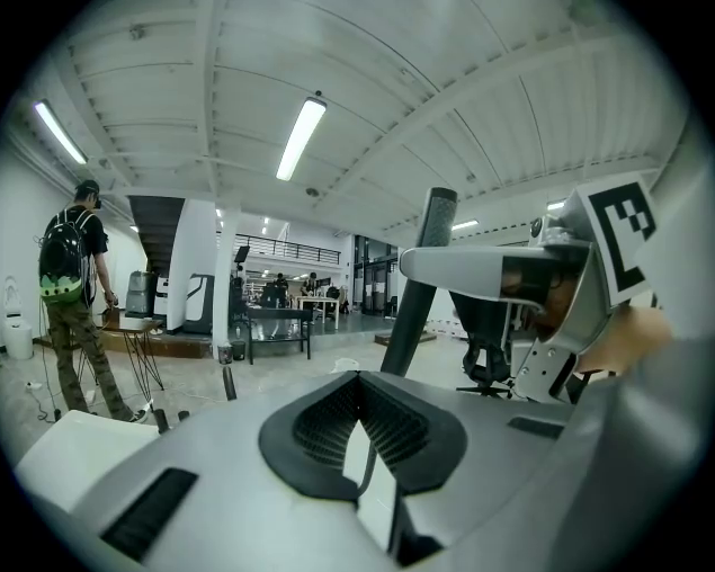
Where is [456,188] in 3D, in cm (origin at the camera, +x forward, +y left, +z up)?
(233.0, -161.2, 159.2)

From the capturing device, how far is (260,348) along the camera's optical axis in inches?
108.44

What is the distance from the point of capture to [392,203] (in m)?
2.999

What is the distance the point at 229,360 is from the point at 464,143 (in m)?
4.322

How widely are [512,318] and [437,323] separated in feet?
17.728

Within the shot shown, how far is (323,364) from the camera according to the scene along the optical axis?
259.2cm

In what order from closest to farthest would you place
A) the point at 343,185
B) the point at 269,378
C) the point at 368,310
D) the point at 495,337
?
1. the point at 495,337
2. the point at 269,378
3. the point at 343,185
4. the point at 368,310

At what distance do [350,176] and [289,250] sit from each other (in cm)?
455.6

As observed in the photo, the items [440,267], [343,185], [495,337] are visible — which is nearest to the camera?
[440,267]

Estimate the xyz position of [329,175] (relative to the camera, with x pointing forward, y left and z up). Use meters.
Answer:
(2.282, 0.421, 1.672)

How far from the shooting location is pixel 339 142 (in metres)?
1.669

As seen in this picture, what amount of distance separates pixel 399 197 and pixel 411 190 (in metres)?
0.286

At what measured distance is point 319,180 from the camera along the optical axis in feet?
7.928

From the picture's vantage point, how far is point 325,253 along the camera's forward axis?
631.4cm

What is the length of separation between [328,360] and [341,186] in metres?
2.825

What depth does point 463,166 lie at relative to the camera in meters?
1.820

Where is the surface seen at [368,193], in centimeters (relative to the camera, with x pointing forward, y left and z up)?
(272.6, -19.5, 160.8)

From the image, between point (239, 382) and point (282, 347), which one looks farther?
point (282, 347)

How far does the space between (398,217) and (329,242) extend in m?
3.328

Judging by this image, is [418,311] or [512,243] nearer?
[418,311]

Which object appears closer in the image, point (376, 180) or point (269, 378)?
point (269, 378)

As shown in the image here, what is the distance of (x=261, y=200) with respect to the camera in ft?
8.668

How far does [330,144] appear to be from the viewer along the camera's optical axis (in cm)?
170.6
